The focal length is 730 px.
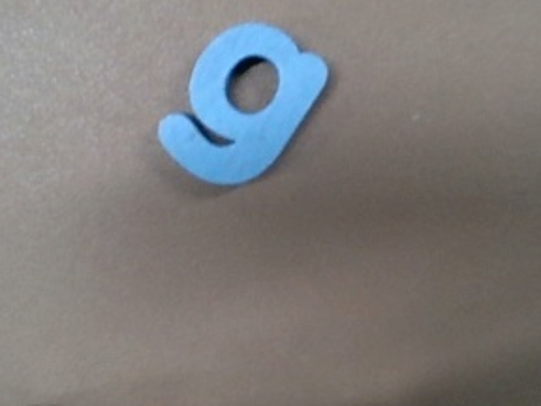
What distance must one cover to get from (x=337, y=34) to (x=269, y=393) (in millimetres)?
77

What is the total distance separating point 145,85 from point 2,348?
65 millimetres

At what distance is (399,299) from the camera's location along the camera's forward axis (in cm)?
15.5

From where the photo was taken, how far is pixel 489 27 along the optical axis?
150 millimetres

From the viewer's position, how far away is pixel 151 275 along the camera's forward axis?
15.4 centimetres

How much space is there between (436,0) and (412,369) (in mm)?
77

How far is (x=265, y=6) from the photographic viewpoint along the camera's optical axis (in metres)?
0.149

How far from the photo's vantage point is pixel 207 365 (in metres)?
0.156

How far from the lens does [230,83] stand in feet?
0.478

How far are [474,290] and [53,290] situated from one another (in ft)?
0.293

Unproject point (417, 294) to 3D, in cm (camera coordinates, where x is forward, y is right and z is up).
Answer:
(15.5, 3.1, -1.9)

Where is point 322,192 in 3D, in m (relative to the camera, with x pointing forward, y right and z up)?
(0.153, 0.011, 0.002)

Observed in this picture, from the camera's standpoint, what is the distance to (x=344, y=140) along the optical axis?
152mm

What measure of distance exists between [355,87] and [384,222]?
2.9cm

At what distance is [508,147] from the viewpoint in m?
0.152

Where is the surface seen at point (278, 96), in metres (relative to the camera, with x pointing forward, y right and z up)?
(0.142, 0.002, 0.021)

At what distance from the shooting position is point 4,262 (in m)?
0.153

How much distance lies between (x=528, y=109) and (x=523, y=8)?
0.82 inches
